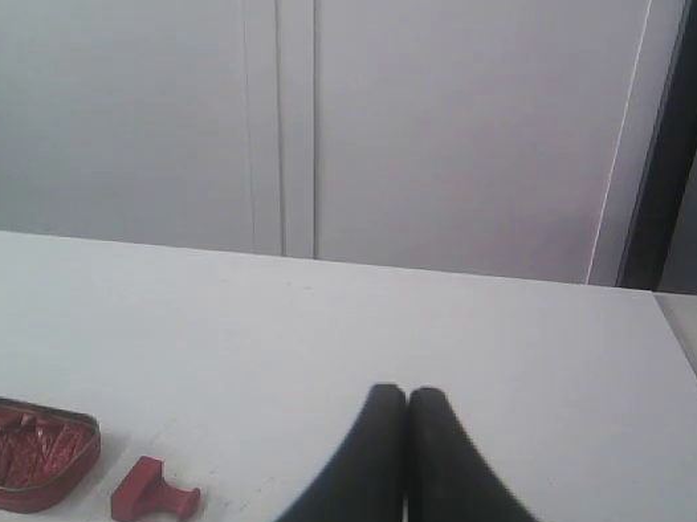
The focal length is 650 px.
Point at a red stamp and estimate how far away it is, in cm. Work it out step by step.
Pixel: (153, 494)
Edges: (124, 480), (179, 521)
Apparent size = sqrt((179 - 124)^2 + (521 - 480)^2) = 69 px
Real size: about 5.0 cm
Distance from the camera = focal length * real size / apparent size = 650 * 5.0 / 69 = 47.1 cm
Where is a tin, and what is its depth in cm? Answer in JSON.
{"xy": [36, 455], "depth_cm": 49.2}
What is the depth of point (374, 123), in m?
1.01
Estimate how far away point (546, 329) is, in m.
0.73
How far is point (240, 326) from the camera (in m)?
0.71
